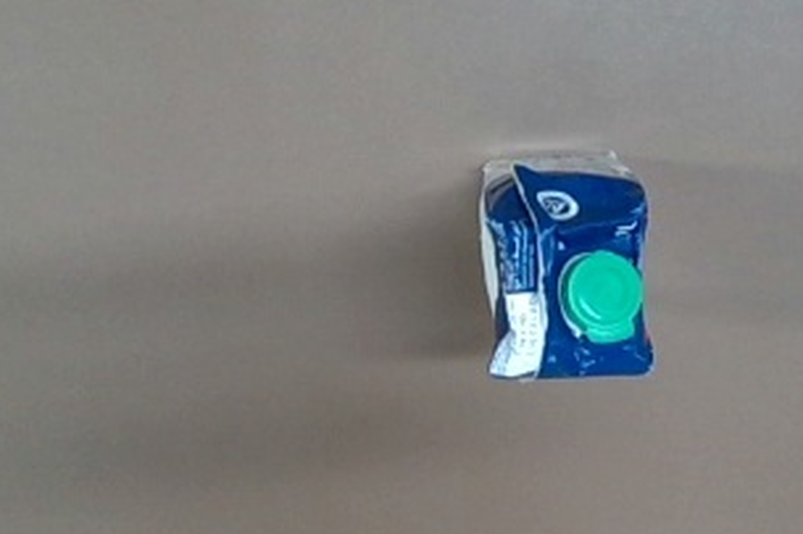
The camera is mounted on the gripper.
The distance between the camera and the green cap comes out to 40 centimetres.
For the green cap, the width is 3 centimetres.
